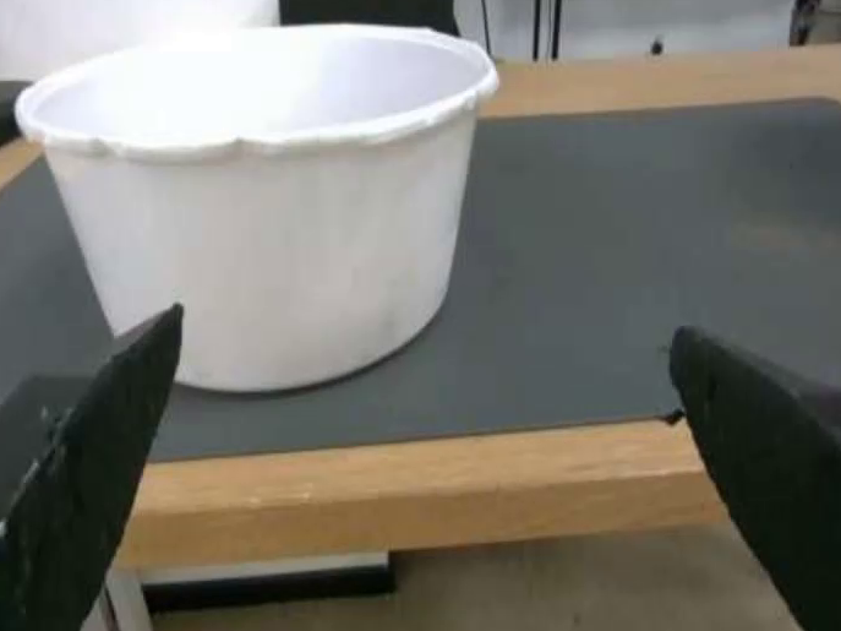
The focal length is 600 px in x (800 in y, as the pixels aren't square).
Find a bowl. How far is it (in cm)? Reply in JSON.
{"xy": [269, 201], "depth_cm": 22.0}
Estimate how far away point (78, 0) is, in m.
0.754
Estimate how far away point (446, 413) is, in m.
0.256
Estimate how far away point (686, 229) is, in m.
0.374
